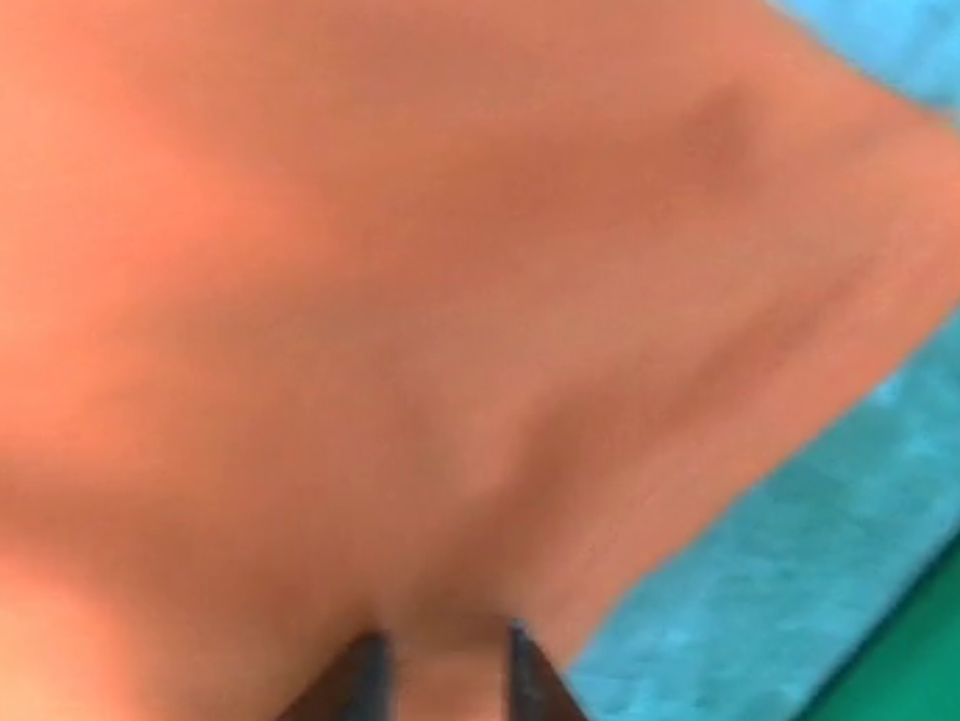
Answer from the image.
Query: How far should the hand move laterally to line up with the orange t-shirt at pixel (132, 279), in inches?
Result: left 1.1in
